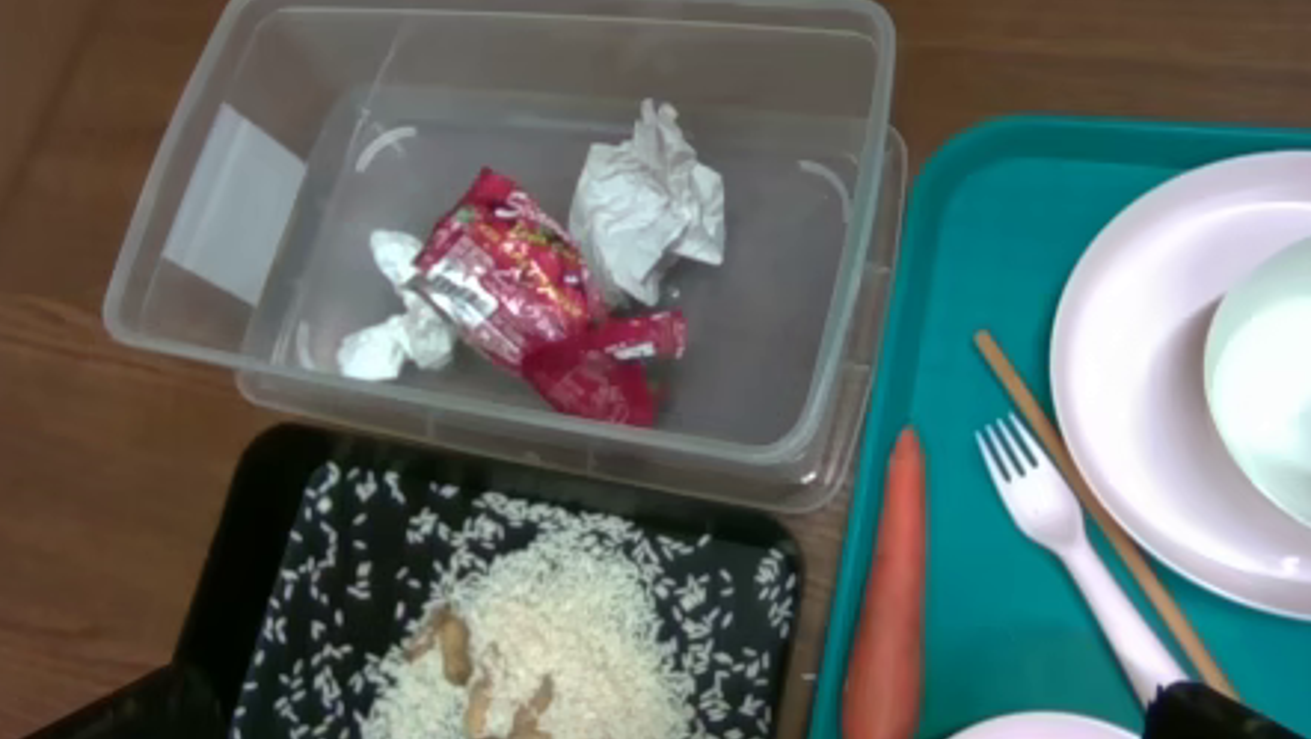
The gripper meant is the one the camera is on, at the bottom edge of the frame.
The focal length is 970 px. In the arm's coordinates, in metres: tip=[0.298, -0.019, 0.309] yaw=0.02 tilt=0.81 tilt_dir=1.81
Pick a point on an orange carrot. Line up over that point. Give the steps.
Orange carrot: at (882, 687)
Spot straight below the gripper: (853, 715)
Error right in the picture ≈ 0.011 m
Error up in the picture ≈ 0.011 m
Picture right, in the arm's axes = (cos(yaw), sin(yaw)) = (cos(0.02), sin(0.02)) = (1.000, 0.020)
Picture up, in the arm's axes = (-sin(yaw), cos(yaw)) = (-0.020, 1.000)
Move = error right × picture right + error up × picture up = 0.011 × (1.000, 0.020) + 0.011 × (-0.020, 1.000) = (0.011, 0.011) m
Goal = tip + move = (0.298, -0.019) + (0.011, 0.011) = (0.309, -0.008) m
Length of the move = √(0.011² + 0.011²) = 0.016 m
Already lined up (within 0.02 m)? 0.016 < 0.02, so yes
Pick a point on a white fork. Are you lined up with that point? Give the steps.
White fork: at (1033, 494)
Spot straight below the gripper: (853, 715)
Error right in the picture ≈ 0.074 m
Error up in the picture ≈ 0.085 m
Picture right, in the arm's axes = (cos(yaw), sin(yaw)) = (cos(0.02), sin(0.02)) = (1.000, 0.020)
Picture up, in the arm's axes = (-sin(yaw), cos(yaw)) = (-0.020, 1.000)
Move = error right × picture right + error up × picture up = 0.074 × (1.000, 0.020) + 0.085 × (-0.020, 1.000) = (0.072, 0.086) m
Goal = tip + move = (0.298, -0.019) + (0.072, 0.086) = (0.370, 0.067) m
Length of the move = √(0.072² + 0.086²) = 0.112 m
Lined up (within 0.02 m)? 0.112 ≥ 0.02, so no
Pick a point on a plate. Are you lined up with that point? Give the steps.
Plate: at (1205, 227)
Spot straight below the gripper: (853, 715)
Error right in the picture ≈ 0.153 m
Error up in the picture ≈ 0.192 m
Picture right, in the arm's axes = (cos(yaw), sin(yaw)) = (cos(0.02), sin(0.02)) = (1.000, 0.020)
Picture up, in the arm's axes = (-sin(yaw), cos(yaw)) = (-0.020, 1.000)
Move = error right × picture right + error up × picture up = 0.153 × (1.000, 0.020) + 0.192 × (-0.020, 1.000) = (0.149, 0.195) m
Goal = tip + move = (0.298, -0.019) + (0.149, 0.195) = (0.447, 0.176) m
Length of the move = √(0.149² + 0.195²) = 0.245 m
Lined up (within 0.02 m)? 0.245 ≥ 0.02, so no
